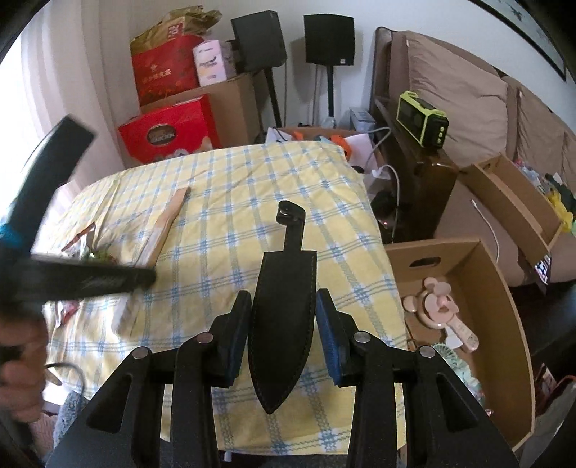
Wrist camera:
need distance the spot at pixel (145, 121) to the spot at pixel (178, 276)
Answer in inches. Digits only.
24.3

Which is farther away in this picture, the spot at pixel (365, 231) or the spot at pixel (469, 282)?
spot at pixel (469, 282)

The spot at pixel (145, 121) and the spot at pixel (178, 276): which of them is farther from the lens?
spot at pixel (145, 121)

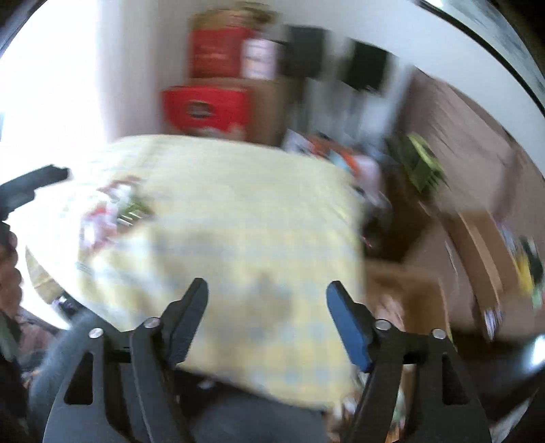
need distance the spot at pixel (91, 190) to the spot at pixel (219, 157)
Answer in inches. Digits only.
10.7

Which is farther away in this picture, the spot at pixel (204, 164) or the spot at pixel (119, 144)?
spot at pixel (119, 144)

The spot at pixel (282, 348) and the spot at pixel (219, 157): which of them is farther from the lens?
spot at pixel (219, 157)

